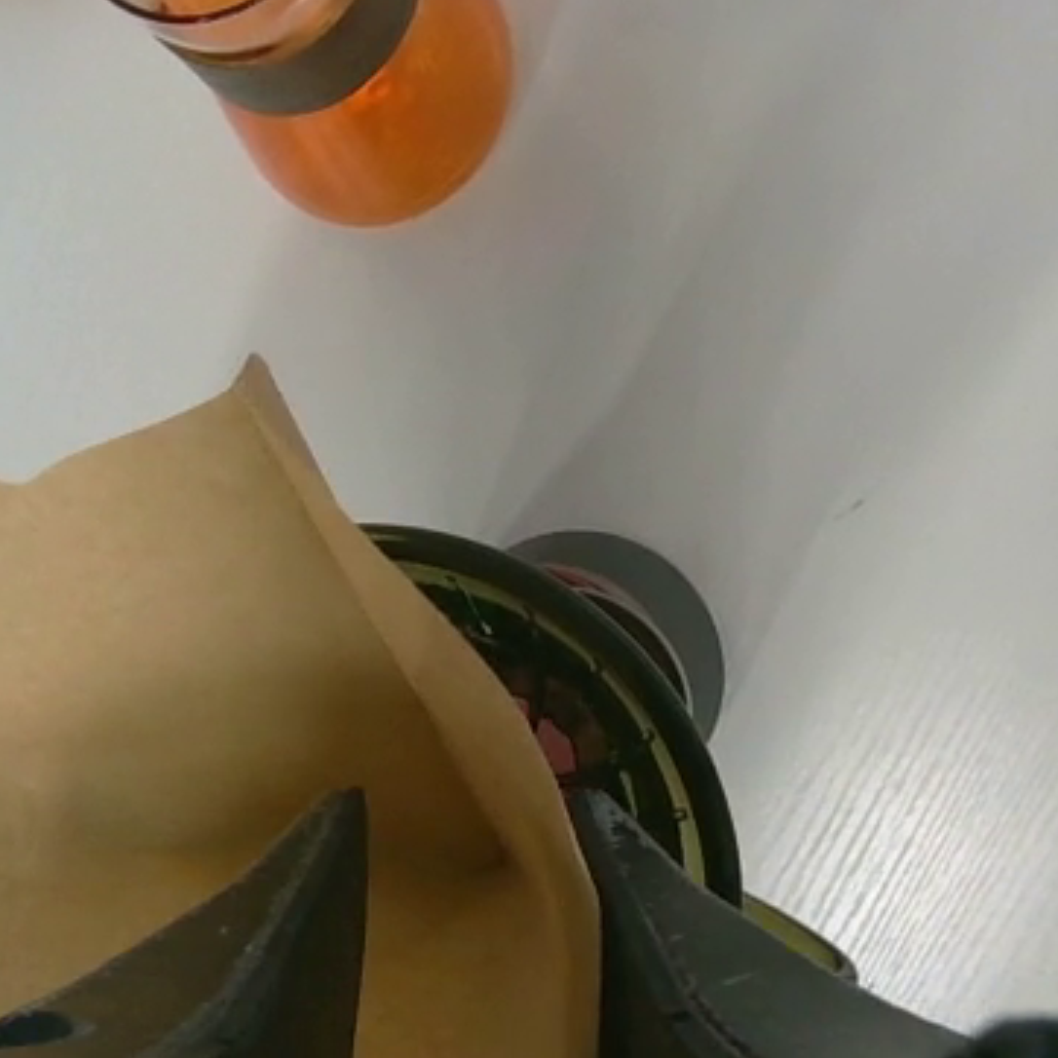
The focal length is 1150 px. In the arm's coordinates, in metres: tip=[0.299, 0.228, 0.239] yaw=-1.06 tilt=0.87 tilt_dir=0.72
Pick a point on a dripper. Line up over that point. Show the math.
Dripper: pixel (618, 702)
Going straight down, the gripper lands at: (636, 704)
Gap right in the picture ≈ 0.019 m
Gap up in the picture ≈ 0.013 m
Picture right, in the arm's axes = (cos(yaw), sin(yaw)) = (cos(-1.06), sin(-1.06)) = (0.489, -0.872)
Picture up, in the arm's axes = (-sin(yaw), cos(yaw)) = (0.872, 0.489)
Move = gap right · picture right + gap up · picture up = 0.019 · (0.489, -0.872) + 0.013 · (0.872, 0.489) = (0.021, -0.010) m
New position = tip + move = (0.299, 0.228) + (0.021, -0.010) = (0.320, 0.218) m
Distance to move = √(0.021² + (-0.010)²) = 0.023 m
Lined up already (within 0.02 m)? 0.023 ≥ 0.02, so no
